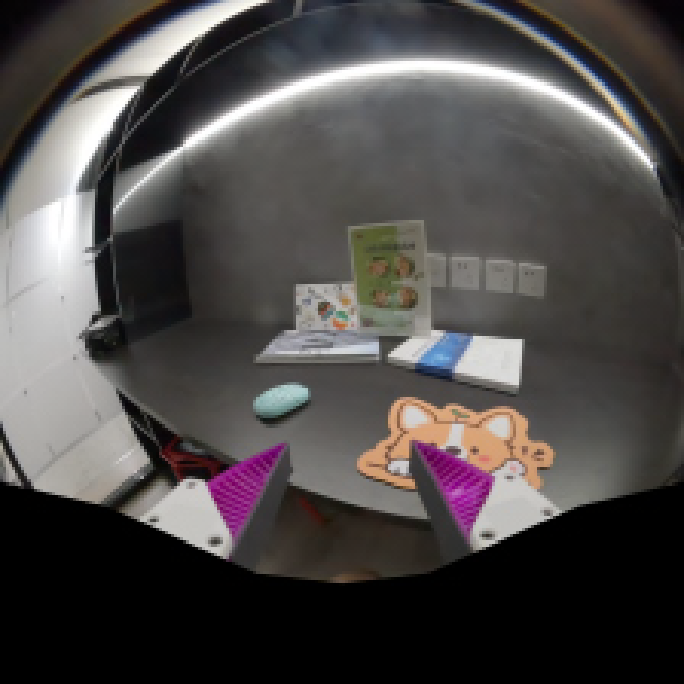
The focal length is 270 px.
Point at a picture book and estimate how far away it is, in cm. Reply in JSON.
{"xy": [389, 273], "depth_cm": 69.5}
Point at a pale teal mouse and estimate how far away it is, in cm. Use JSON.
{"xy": [282, 401], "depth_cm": 43.5}
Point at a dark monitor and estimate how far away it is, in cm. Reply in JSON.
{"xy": [138, 291], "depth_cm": 88.2}
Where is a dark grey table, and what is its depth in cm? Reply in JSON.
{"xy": [337, 383], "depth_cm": 53.7}
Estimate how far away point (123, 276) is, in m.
0.795
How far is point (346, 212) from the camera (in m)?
0.759
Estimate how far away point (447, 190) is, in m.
0.619
